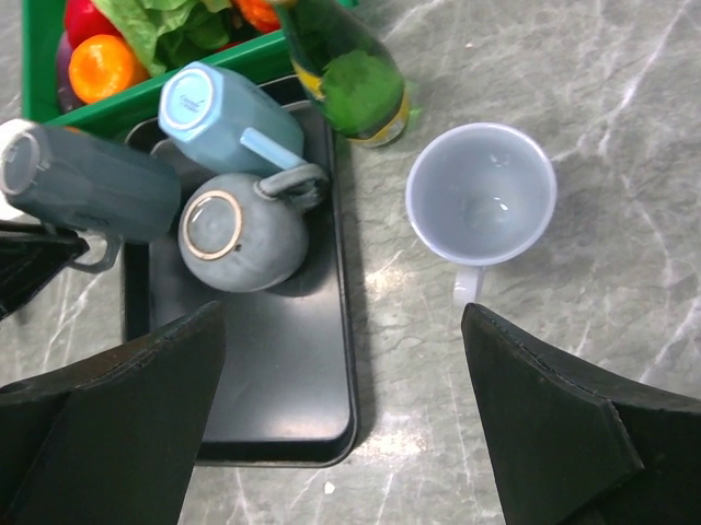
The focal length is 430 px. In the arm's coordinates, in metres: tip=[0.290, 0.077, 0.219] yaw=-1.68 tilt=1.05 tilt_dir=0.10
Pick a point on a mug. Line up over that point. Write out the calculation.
Mug: at (483, 183)
Going straight down, the gripper lands at: (446, 318)
Gap right in the picture ≈ 0.036 m
Gap up in the picture ≈ 0.093 m
Picture right, in the arm's axes = (cos(yaw), sin(yaw)) = (cos(-1.68), sin(-1.68)) = (-0.109, -0.994)
Picture up, in the arm's axes = (-sin(yaw), cos(yaw)) = (0.994, -0.109)
Move = gap right × picture right + gap up × picture up = 0.036 × (-0.109, -0.994) + 0.093 × (0.994, -0.109) = (0.089, -0.046) m
New position = tip + move = (0.290, 0.077) + (0.089, -0.046) = (0.379, 0.031) m
Distance to move = √(0.089² + (-0.046)²) = 0.100 m
Lined up before the move (within 0.02 m)? 0.100 ≥ 0.02, so no
